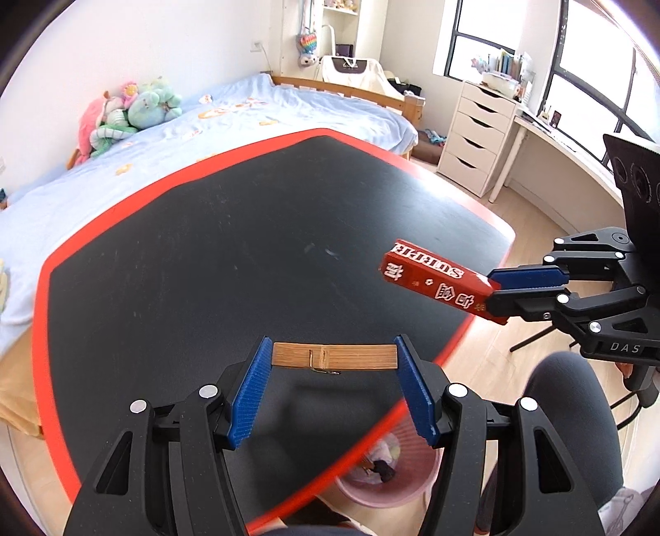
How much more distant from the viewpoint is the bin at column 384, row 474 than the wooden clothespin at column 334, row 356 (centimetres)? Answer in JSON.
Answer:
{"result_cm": 34.5}
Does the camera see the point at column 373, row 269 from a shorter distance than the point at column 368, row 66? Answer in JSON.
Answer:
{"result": true}
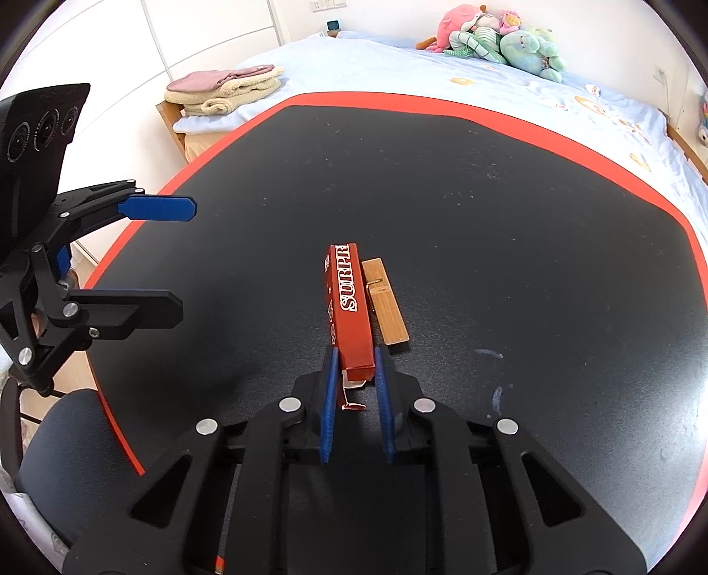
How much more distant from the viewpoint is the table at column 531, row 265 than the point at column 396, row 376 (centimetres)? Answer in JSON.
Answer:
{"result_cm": 5.1}
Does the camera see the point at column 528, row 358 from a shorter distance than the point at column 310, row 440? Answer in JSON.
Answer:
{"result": false}
